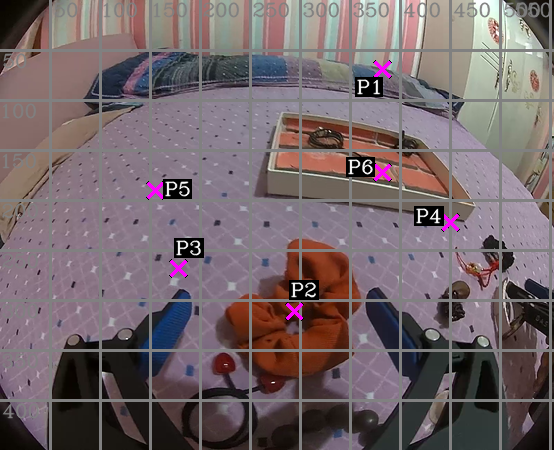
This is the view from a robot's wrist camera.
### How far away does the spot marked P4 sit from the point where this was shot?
The spot marked P4 sits 24.8 centimetres from the camera.

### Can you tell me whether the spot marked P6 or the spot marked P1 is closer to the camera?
Of the spot marked P6 and the spot marked P1, nearest the camera position is the spot marked P6.

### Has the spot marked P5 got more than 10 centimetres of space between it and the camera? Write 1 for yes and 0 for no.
1

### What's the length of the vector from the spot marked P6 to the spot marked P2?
The straight-line distance between the spot marked P6 and the spot marked P2 is 28.4 centimetres.

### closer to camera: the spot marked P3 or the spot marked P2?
In the depth comparison of the spot marked P3 and the spot marked P2, the closer one is the spot marked P2.

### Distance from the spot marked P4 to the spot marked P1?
The distance separating the spot marked P1 and the spot marked P4 is roughly 135.2 centimetres.

